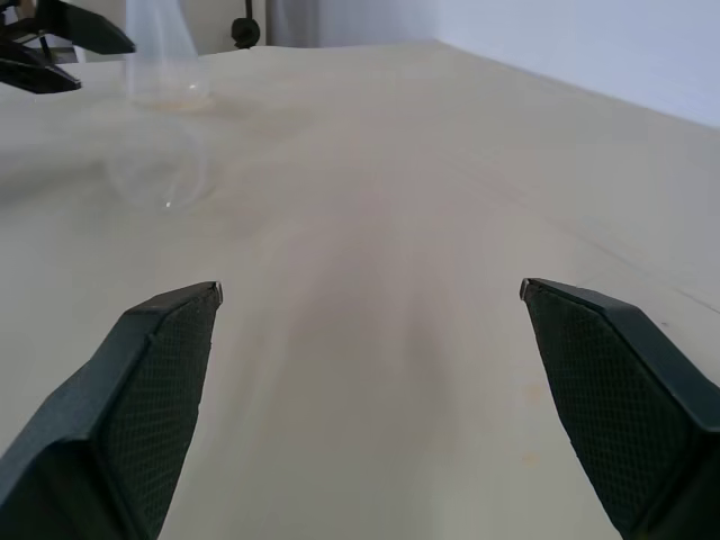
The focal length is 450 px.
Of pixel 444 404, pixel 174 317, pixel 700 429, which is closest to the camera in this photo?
pixel 700 429

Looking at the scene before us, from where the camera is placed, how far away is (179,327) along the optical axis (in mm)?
78

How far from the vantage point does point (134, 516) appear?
2.44 inches

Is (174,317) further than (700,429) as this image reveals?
Yes

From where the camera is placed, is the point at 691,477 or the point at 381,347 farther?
the point at 381,347

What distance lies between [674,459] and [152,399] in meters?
0.074

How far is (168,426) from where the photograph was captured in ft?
0.235

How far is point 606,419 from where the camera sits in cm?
7.1

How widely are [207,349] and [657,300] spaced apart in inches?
10.47

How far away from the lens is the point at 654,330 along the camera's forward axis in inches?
2.73

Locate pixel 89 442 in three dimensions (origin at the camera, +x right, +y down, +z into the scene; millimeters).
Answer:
(-33, 22, 54)

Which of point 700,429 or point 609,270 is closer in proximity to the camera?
point 700,429

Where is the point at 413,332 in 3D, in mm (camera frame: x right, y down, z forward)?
(29, 31, 219)

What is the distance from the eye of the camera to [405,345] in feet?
0.694

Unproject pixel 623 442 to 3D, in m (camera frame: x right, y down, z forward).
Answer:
(0.041, 0.027, 0.067)

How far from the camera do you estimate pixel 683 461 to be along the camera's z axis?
5.7 cm

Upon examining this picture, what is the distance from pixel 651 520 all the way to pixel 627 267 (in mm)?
259

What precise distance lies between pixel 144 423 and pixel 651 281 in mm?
300

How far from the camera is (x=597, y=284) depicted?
26.3cm

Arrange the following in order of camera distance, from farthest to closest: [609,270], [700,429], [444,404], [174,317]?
[609,270]
[444,404]
[174,317]
[700,429]

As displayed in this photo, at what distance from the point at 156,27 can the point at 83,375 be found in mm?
458

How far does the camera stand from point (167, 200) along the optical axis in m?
0.301

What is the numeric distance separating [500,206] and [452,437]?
20.6 cm
